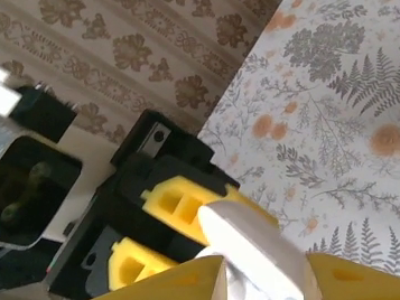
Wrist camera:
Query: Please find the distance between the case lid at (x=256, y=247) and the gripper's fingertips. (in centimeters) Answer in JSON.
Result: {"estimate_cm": 4.0}
